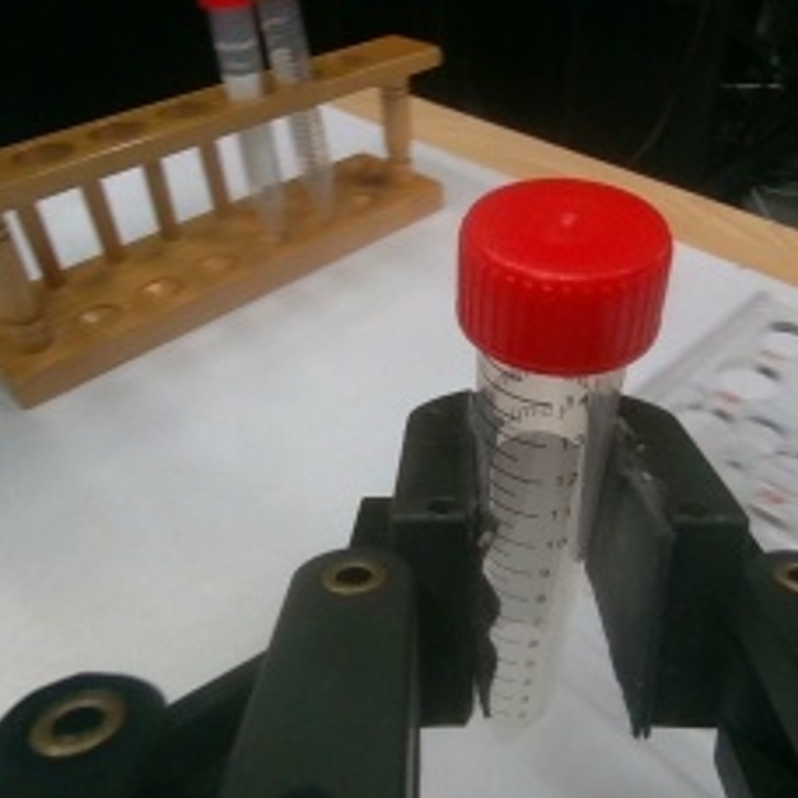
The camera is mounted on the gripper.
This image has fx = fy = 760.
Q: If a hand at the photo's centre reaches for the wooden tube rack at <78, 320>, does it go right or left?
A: Left.
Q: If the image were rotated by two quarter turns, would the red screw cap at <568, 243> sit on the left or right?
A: Left.
